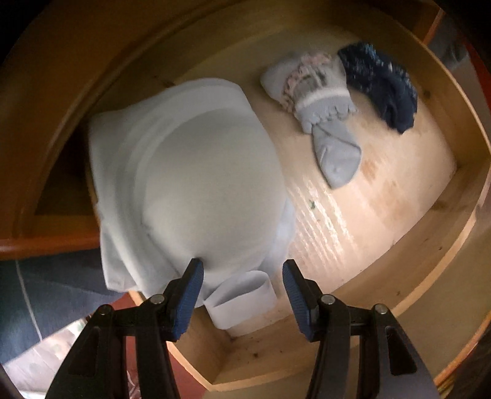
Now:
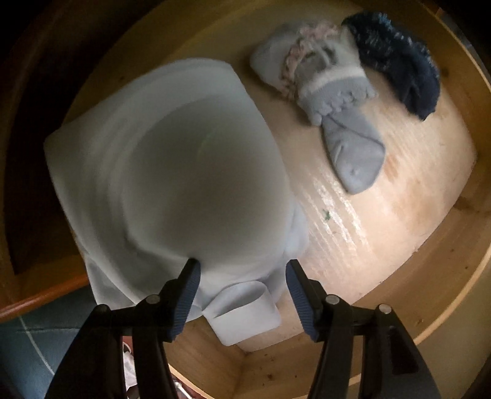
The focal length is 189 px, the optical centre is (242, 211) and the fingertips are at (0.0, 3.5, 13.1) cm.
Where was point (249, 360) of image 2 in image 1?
[235, 344]
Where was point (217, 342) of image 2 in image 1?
[211, 326]
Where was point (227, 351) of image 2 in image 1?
[218, 334]
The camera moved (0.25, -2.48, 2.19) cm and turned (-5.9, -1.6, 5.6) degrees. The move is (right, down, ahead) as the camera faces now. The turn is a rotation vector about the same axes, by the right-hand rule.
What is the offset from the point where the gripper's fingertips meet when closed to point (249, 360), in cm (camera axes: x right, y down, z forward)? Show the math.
In image 1: (235, 344)
Lens distortion: too large to triangulate
Estimated depth ≈ 13.6 cm
Right of the camera ≈ 0.6 cm
Down from the camera ≈ 14.0 cm
From the fingertips = (right, down, depth) - fingertips = (0.6, 14.0, 13.6) - (0.0, 3.5, 13.1) = (0.6, 10.5, 0.5) cm
Is that point where the fingertips would close? no
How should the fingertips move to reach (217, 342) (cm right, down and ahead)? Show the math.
In image 1: (211, 326)
Lens distortion: too large to triangulate
Estimated depth ≈ 13.8 cm
Right of the camera ≈ -2.3 cm
Down from the camera ≈ 11.7 cm
From the fingertips = (right, down, depth) - fingertips = (-2.3, 11.7, 13.8) - (0.0, 3.5, 13.1) = (-2.3, 8.2, 0.7) cm
Is that point where the fingertips would close? no
